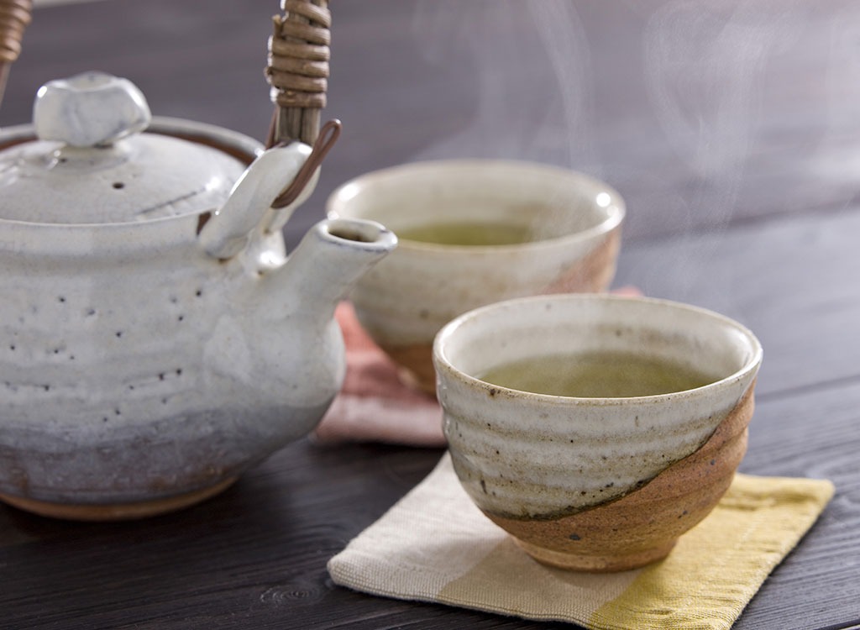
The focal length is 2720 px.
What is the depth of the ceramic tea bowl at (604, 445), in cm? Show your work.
Endpoints: (432, 359), (763, 359)
Actual size ≈ 9.9 cm
Apparent size = 763 - 432 = 331 px
Depth = focal length * actual size / apparent size = 2720 * 9.9 / 331 = 81.4 cm
